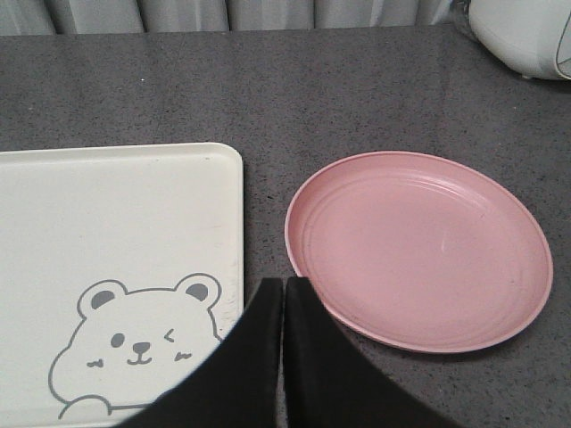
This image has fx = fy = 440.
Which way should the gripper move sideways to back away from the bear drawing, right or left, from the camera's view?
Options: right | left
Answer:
right
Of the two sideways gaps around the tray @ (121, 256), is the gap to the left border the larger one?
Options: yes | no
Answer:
no
